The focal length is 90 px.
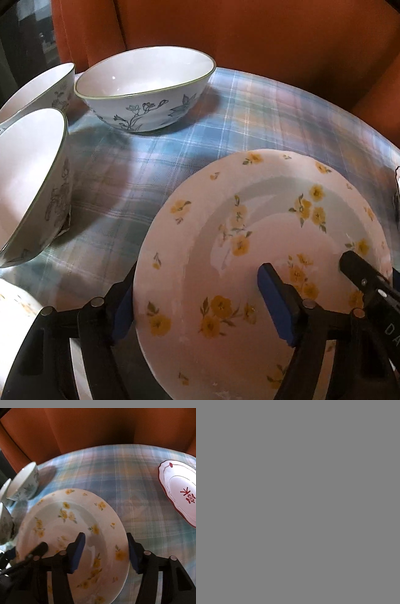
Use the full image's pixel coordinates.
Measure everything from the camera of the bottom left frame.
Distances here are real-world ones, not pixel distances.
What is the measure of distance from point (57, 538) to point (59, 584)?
0.10m

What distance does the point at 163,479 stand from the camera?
0.417 ft

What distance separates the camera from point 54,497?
0.452 feet

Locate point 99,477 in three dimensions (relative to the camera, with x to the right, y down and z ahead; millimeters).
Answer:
(2, -61, 195)

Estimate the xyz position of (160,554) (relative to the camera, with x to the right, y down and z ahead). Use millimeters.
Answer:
(90, 70, 100)

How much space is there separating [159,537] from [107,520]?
86 mm

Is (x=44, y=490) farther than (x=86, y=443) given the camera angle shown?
No

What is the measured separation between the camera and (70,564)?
65 mm

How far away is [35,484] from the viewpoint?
0.20 metres

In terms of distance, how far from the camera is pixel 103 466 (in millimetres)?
212

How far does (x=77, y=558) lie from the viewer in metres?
0.08

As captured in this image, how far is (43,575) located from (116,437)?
0.34 m

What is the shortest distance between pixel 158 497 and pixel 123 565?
132 millimetres

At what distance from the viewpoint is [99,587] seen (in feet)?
0.26

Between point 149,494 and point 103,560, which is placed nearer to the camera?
point 103,560

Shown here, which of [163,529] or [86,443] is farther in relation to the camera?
[86,443]

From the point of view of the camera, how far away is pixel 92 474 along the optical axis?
0.20m
